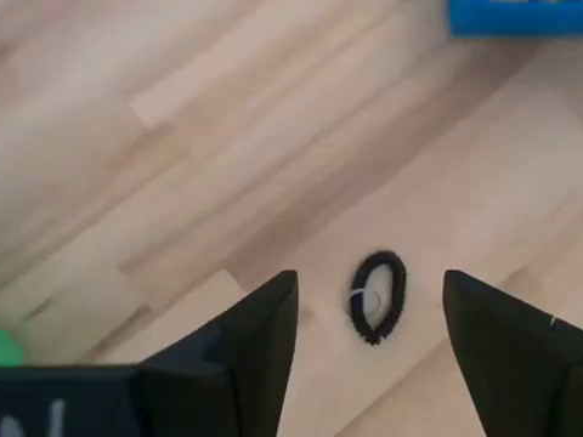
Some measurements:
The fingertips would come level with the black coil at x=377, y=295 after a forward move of 5.5 inches.
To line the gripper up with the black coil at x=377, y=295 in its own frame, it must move 3.3 inches down.
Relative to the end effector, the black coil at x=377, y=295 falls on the right.
